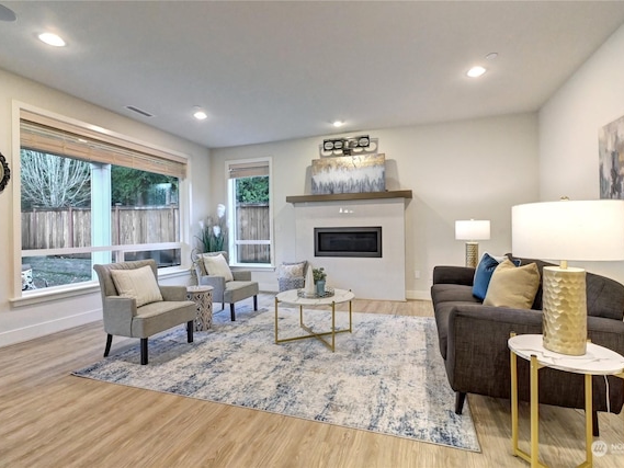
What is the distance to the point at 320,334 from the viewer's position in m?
3.17

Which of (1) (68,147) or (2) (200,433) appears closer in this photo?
(2) (200,433)

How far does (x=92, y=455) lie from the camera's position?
5.17ft

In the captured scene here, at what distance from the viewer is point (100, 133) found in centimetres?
403

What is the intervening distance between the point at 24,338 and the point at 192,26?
137 inches

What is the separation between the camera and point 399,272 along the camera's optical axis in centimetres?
475

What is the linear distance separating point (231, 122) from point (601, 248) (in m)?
4.45

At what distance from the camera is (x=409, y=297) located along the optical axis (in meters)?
4.85

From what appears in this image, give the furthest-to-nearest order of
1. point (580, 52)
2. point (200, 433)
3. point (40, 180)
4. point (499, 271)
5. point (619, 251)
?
point (40, 180), point (580, 52), point (499, 271), point (200, 433), point (619, 251)

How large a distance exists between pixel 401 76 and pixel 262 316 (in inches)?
127

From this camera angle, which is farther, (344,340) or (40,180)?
(40,180)

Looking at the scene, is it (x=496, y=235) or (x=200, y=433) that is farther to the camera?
(x=496, y=235)

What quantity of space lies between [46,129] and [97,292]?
6.47ft

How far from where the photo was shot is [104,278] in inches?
110

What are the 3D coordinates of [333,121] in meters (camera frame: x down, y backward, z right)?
(-1.68, -4.55, 0.33)

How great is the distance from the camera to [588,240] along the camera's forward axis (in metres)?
1.21

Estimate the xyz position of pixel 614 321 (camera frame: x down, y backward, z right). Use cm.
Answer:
(44, -150, 153)

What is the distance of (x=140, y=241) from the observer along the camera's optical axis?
4.76m

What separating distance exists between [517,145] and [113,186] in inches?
228

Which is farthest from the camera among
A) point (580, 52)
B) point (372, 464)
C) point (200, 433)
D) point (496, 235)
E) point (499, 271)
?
point (496, 235)

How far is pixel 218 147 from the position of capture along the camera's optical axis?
19.7ft

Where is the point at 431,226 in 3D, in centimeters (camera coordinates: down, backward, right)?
(-12, -476, 188)

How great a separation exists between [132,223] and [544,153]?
5928 millimetres
